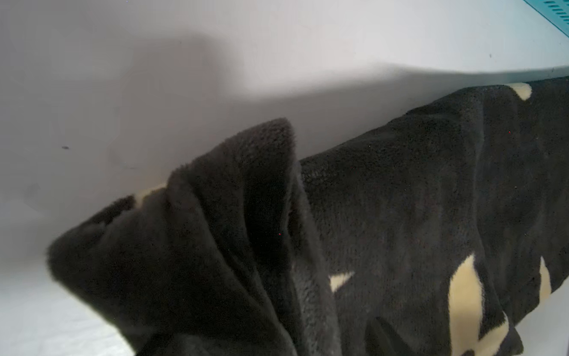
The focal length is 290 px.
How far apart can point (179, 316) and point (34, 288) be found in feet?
0.22

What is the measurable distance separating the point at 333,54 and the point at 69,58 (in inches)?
4.80

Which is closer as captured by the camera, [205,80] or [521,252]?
[205,80]

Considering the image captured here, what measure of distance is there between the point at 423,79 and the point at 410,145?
86mm

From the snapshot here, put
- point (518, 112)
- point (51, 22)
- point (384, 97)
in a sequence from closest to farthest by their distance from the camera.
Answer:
point (51, 22), point (384, 97), point (518, 112)

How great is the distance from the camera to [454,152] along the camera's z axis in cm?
16.0

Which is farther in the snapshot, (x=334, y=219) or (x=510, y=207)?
(x=510, y=207)

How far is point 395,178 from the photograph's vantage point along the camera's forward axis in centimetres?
13.8

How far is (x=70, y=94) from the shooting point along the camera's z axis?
101 millimetres

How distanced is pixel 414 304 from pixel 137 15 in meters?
0.20

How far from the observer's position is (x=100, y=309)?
81 millimetres

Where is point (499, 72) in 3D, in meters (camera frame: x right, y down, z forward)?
(0.200, -0.092, 0.266)

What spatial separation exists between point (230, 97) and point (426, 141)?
0.10m

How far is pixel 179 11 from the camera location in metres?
0.12

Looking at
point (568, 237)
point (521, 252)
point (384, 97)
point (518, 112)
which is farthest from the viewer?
point (568, 237)

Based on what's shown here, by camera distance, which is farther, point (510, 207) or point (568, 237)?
point (568, 237)

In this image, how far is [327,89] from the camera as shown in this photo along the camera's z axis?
160 millimetres

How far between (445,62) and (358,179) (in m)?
0.15

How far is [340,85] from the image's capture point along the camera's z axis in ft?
0.54

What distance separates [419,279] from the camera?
0.550 ft

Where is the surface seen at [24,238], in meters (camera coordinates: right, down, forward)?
(-0.092, 0.020, 0.101)

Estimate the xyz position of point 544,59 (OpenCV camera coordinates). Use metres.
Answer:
(0.289, -0.124, 0.319)

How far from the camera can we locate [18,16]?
0.09 m
